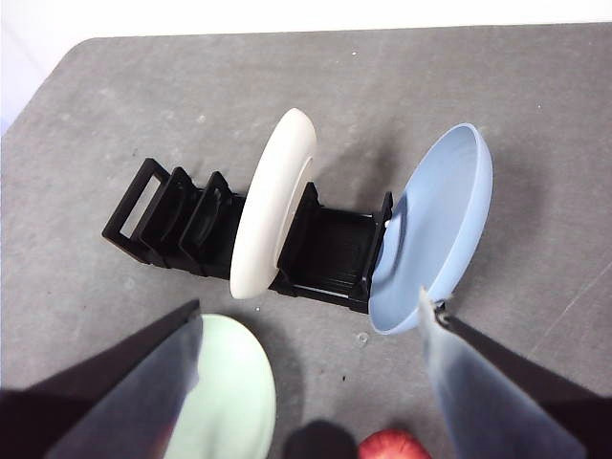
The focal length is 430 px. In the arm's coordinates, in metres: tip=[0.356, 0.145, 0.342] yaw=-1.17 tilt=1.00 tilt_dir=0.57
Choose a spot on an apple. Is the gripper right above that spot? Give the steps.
Apple: at (389, 444)
Going straight down, the gripper lands at: (390, 444)
Error right in the image ~ -0.001 m
Error up in the image ~ 0.000 m
Image right, in the arm's axes = (cos(yaw), sin(yaw)) = (cos(-1.17), sin(-1.17)) = (0.390, -0.921)
Image up, in the arm's axes = (-sin(yaw), cos(yaw)) = (0.921, 0.390)
Move = error right * image right + error up * image up = -0.001 * (0.390, -0.921) + 0.000 * (0.921, 0.390) = (0.000, 0.001) m
Target = tip + move = (0.356, 0.145) + (0.000, 0.001) = (0.356, 0.146) m
Length of the move = sqrt(0.000**2 + 0.001**2) = 0.001 m
Lined up (within 0.02 m)? 0.001 < 0.02, so yes
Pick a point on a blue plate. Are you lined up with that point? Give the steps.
Blue plate: at (434, 229)
Going straight down, the gripper lands at: (390, 444)
Error right in the image ~ 0.059 m
Error up in the image ~ 0.169 m
Image right, in the arm's axes = (cos(yaw), sin(yaw)) = (cos(-1.17), sin(-1.17)) = (0.390, -0.921)
Image up, in the arm's axes = (-sin(yaw), cos(yaw)) = (0.921, 0.390)
Move = error right * image right + error up * image up = 0.059 * (0.390, -0.921) + 0.169 * (0.921, 0.390) = (0.179, 0.012) m
Target = tip + move = (0.356, 0.145) + (0.179, 0.012) = (0.535, 0.157) m
Length of the move = sqrt(0.179**2 + 0.012**2) = 0.179 m
Lined up (within 0.02 m)? 0.179 >= 0.02, so no
